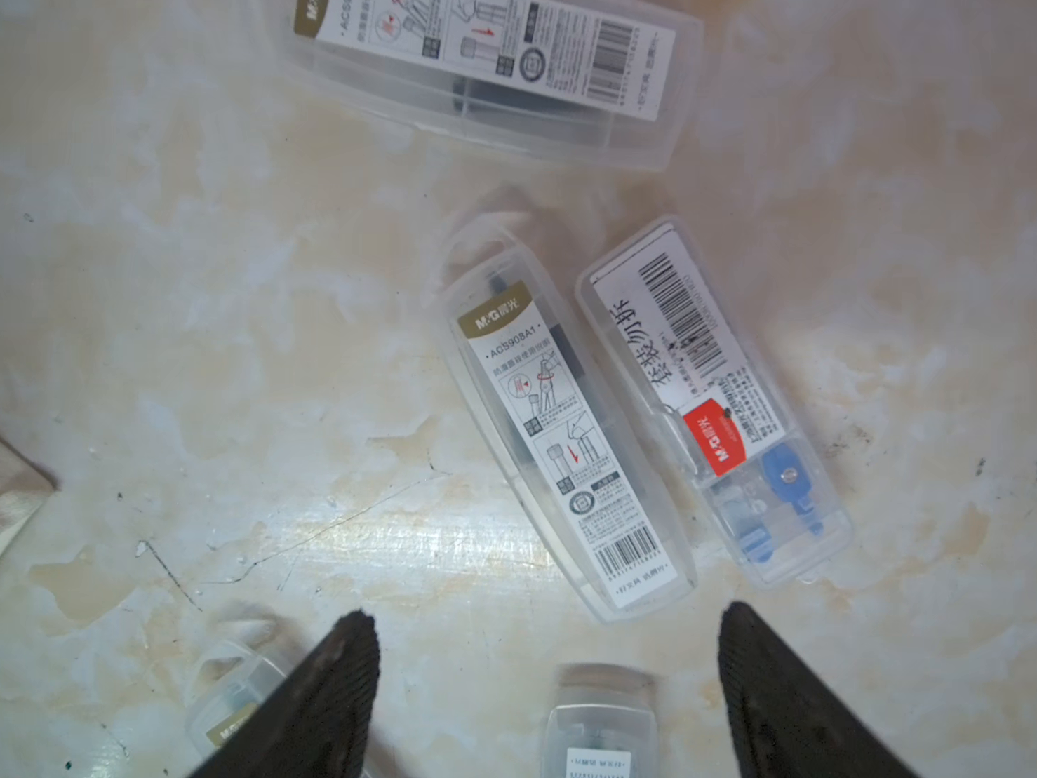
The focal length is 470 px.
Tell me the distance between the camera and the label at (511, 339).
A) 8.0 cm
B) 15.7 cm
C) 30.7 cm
B
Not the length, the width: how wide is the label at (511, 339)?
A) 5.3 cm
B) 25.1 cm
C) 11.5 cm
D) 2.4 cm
D
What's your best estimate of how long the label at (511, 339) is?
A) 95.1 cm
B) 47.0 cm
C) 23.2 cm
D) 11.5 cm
D
